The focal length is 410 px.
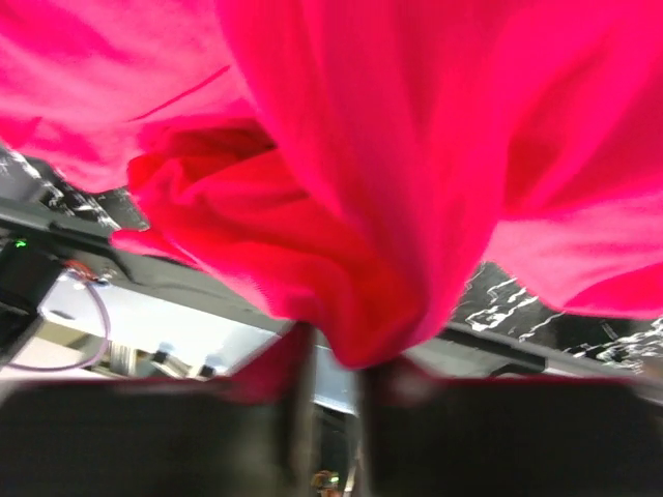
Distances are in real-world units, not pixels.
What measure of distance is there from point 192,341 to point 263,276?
60.7cm

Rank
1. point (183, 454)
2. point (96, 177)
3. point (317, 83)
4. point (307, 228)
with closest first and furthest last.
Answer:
point (183, 454)
point (317, 83)
point (307, 228)
point (96, 177)

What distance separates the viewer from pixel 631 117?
0.097 meters

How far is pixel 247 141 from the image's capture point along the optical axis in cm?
17.8

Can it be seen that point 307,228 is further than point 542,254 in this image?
No

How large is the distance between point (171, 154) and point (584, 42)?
158 mm

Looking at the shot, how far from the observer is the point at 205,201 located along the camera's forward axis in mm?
151

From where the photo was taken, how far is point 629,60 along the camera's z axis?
0.090m

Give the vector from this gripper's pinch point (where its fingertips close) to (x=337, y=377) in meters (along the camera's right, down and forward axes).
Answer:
(0.004, 0.172, 0.473)

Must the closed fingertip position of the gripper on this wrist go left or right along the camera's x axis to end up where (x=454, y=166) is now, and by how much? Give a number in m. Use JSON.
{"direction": "right", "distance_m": 0.030}

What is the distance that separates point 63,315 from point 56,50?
850 millimetres

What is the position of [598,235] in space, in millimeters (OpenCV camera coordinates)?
(99, -7, 151)

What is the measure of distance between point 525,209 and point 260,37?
0.086 m

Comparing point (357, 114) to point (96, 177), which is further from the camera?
point (96, 177)

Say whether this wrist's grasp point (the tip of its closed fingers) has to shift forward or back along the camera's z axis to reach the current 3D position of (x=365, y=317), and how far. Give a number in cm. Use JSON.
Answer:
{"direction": "back", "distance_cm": 4.4}

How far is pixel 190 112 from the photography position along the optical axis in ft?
0.469

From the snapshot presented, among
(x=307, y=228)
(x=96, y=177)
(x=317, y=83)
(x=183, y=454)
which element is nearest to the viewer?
(x=183, y=454)

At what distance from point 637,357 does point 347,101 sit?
1.110ft

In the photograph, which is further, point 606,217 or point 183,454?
point 606,217

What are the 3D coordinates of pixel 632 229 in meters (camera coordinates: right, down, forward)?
(0.106, -0.008, 0.143)

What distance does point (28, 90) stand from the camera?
14.3 centimetres

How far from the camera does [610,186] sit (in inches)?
4.26

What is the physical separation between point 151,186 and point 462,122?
132 millimetres

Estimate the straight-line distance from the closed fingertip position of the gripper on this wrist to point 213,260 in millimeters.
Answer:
45

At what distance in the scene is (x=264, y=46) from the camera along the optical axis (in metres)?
0.087

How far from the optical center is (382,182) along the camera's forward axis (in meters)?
0.095

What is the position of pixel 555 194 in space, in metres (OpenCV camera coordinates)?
(0.062, -0.017, 0.114)
